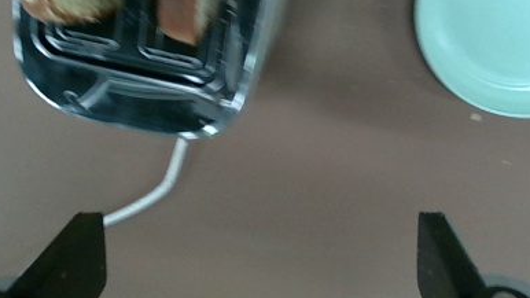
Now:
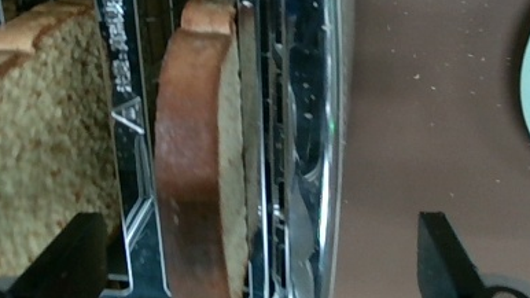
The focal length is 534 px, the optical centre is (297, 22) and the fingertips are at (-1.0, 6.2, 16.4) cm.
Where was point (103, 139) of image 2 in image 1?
out of view
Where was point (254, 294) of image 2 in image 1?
[200, 60]
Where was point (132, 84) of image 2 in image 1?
out of view
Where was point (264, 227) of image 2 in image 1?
[217, 12]
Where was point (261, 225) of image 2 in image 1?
[215, 11]
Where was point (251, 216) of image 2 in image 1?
out of view
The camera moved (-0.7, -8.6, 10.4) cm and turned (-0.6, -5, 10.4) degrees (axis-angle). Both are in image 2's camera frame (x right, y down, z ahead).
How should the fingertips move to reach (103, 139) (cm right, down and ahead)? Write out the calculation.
Match in image 1: out of view, so can't triangulate
Estimated depth ≈ 22.3 cm
Right of the camera = (x - centre x) × depth / focal length = (103 - 297) × 22.3 / 534 = -8.1 cm
Down from the camera = (y - centre y) × depth / focal length = (139 - 22) × 22.3 / 534 = 4.9 cm
From the fingertips = (right, down, depth) - fingertips = (-8.1, 4.9, 22.3) - (-1.0, 6.2, 16.4) = (-7.1, -1.3, 5.9) cm
Would closing now pinch that exact spot? no
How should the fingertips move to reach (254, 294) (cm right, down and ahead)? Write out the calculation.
Match in image 1: (200, 60)
Lens distortion: small
Without the rotation = (200, 60) rotated by (0.6, 5, -10.4) degrees = (255, 67)
Parallax in y = 67 - 294 = -227 px
Pixels from centre = 67 - 22 = 45 px
Depth = (focal length × move down - pixels from centre × move ahead) / parallax = (534 × (-8.6) - 45 × 10.4) / (-227) = (-4592.4 - 468) / (-227) = -5060.4 / (-227) = 22.3 cm
Right of the camera = (x - centre x) × depth / focal length = (254 - 297) × 22.3 / 534 = -1.8 cm
Down from the camera = (y - centre y) × depth / focal length = (294 - 22) × 22.3 / 534 = 11.4 cm
From the fingertips = (right, down, depth) - fingertips = (-1.8, 11.4, 22.3) - (-1.0, 6.2, 16.4) = (-0.8, 5.2, 5.9) cm
Would closing now pinch that exact spot? no
